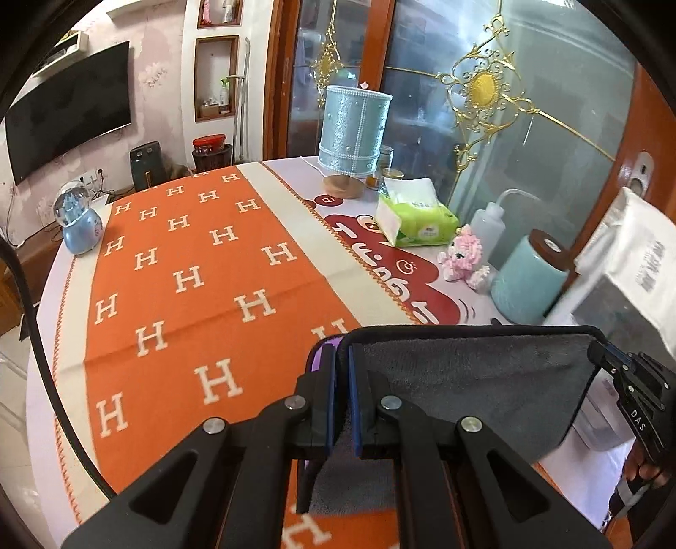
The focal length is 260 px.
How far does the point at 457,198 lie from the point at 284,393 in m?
0.55

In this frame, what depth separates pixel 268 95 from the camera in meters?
1.06

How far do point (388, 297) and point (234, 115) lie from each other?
1731 millimetres

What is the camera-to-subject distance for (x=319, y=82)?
0.81m

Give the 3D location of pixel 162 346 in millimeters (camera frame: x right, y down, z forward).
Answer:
(-214, 74, 261)

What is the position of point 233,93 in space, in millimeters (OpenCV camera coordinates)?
(-698, -1314, 1305)

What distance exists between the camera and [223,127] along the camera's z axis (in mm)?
1394

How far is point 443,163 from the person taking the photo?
0.53 meters

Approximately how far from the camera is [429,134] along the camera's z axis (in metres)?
0.52

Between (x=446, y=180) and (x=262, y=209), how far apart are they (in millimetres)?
425

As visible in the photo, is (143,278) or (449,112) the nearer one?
(143,278)

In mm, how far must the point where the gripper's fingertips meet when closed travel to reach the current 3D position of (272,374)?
163

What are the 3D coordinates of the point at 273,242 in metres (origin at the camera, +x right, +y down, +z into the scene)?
(-0.105, -0.073, 0.422)

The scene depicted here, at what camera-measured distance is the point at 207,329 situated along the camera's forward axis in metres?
0.29

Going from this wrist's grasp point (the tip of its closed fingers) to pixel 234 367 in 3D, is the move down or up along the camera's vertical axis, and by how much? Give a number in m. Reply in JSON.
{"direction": "down", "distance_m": 0.055}

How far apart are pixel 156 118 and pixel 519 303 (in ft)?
6.72

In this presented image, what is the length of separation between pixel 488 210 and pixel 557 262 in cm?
15.5

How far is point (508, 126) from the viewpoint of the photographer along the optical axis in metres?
0.35

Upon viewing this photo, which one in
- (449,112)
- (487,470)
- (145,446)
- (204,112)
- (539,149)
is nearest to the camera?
(487,470)

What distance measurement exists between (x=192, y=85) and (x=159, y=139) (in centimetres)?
44.1

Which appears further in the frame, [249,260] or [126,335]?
[249,260]

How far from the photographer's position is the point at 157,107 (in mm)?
1098

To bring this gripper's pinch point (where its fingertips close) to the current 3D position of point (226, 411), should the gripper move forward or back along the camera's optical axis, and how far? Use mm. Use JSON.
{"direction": "forward", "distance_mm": 96}

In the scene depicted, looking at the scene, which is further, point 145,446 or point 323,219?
point 323,219

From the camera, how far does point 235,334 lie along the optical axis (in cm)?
29.3

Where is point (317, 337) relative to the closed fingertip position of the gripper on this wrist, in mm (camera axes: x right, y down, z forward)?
(-22, 27, 175)

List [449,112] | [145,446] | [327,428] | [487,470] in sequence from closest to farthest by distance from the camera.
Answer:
[487,470] → [327,428] → [145,446] → [449,112]
